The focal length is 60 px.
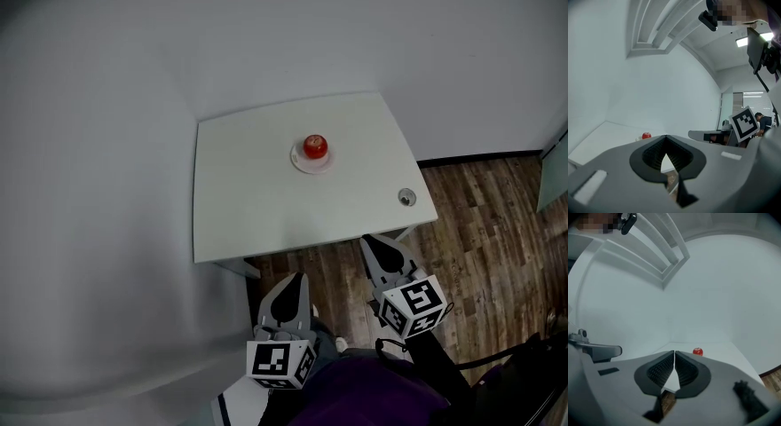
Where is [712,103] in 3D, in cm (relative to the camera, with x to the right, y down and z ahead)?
(119.8, -9.5, 184.7)

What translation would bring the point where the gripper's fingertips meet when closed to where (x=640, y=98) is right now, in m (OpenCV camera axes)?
(-0.406, -0.151, 0.572)

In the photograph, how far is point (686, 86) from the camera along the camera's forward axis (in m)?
1.133

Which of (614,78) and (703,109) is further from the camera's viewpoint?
(703,109)

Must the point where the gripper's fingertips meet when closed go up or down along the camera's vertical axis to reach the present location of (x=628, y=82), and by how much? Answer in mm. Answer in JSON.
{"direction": "up", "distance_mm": 341}

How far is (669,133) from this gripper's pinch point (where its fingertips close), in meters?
0.918

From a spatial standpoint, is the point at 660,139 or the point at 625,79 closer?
the point at 660,139

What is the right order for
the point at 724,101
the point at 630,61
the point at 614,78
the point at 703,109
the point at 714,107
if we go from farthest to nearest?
1. the point at 724,101
2. the point at 714,107
3. the point at 703,109
4. the point at 630,61
5. the point at 614,78

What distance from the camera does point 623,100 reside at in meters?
0.570

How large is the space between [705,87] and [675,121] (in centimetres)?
122.0

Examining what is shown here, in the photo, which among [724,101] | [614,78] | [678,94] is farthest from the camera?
[724,101]

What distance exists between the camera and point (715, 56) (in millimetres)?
1909

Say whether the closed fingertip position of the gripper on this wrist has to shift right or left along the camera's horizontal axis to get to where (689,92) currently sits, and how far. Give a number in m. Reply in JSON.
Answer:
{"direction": "right", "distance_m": 0.289}

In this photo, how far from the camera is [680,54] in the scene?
105.8cm

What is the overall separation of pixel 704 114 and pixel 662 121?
1.167m

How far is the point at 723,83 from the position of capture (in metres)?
2.328

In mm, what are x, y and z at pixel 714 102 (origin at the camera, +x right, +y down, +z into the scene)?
(1324, -114, 1940)

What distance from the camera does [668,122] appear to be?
0.927 m

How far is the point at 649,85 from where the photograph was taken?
0.746 metres

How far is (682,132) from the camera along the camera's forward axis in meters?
1.105

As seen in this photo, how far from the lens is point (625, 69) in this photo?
1.812 ft

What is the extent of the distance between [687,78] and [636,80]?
899 millimetres

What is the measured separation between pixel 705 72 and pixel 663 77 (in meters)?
1.377

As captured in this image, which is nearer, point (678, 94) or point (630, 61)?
point (630, 61)

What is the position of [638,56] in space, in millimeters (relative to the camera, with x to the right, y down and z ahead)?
(-467, -688, 622)

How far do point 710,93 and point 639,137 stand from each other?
1962mm

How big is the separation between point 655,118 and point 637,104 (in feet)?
0.975
